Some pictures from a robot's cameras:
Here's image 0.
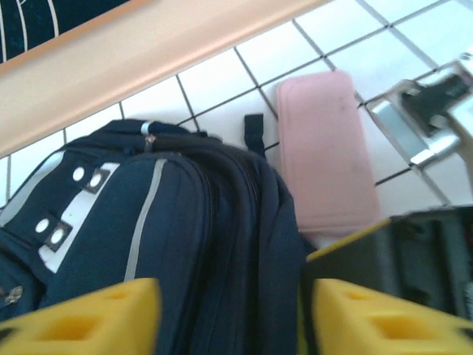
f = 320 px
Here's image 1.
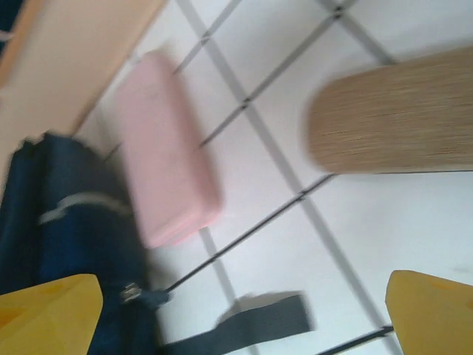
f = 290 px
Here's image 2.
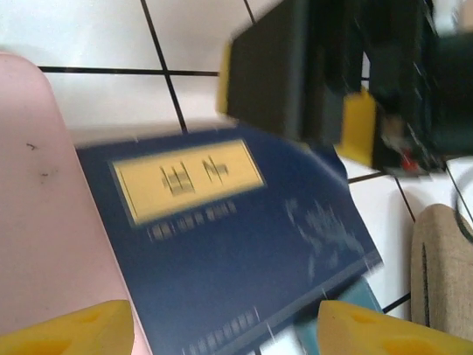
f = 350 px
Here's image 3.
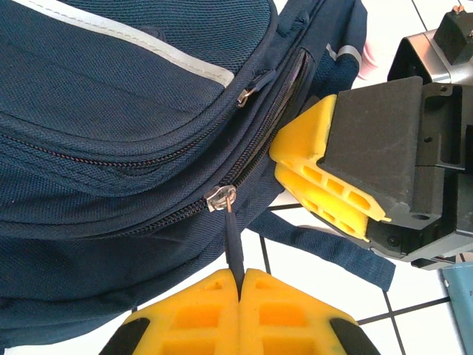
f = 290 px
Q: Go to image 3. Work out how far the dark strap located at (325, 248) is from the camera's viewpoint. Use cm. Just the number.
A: 23.6
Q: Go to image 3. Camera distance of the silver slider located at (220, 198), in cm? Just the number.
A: 13.6
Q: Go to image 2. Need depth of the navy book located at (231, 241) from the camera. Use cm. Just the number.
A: 19.5
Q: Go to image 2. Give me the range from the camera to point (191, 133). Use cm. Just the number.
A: 21.0
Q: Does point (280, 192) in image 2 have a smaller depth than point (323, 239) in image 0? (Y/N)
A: Y
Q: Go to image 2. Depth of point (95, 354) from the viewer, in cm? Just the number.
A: 6.8
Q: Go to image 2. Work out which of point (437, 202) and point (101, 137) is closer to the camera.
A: point (101, 137)
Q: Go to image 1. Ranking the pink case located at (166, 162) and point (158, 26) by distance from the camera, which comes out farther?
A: point (158, 26)
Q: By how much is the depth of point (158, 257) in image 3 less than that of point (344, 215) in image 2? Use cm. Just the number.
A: 11.0
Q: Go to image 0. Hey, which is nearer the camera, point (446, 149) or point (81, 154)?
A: point (446, 149)
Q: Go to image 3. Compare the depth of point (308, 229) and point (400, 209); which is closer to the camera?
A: point (400, 209)
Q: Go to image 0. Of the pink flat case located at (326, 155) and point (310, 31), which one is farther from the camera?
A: point (310, 31)
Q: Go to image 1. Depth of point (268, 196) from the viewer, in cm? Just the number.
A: 23.8
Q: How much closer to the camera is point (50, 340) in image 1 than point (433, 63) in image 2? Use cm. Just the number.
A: 7.5
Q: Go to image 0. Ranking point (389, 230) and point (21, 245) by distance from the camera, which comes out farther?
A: point (21, 245)
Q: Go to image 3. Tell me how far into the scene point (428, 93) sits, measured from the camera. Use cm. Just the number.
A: 12.2
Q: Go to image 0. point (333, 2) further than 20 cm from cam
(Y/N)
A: Y
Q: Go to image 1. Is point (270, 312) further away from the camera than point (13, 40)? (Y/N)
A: N
